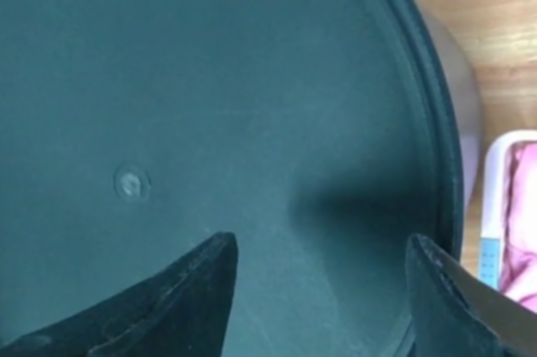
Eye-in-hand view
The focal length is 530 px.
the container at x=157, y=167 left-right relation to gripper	left
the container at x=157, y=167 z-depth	7 inches
